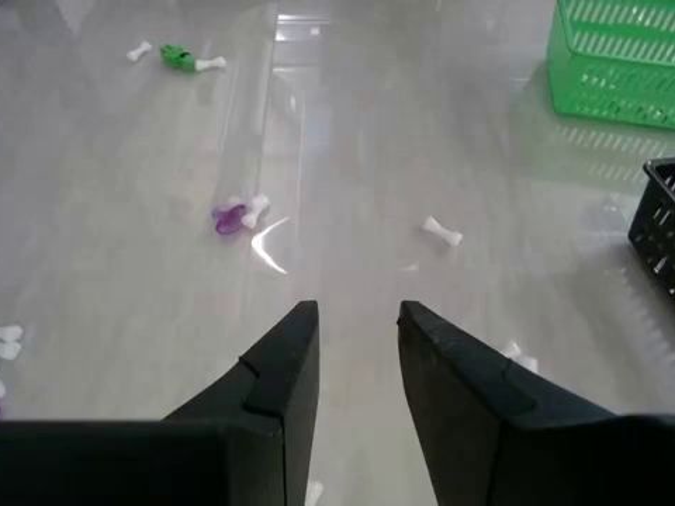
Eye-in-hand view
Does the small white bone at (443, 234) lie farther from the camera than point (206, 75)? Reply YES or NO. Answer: NO
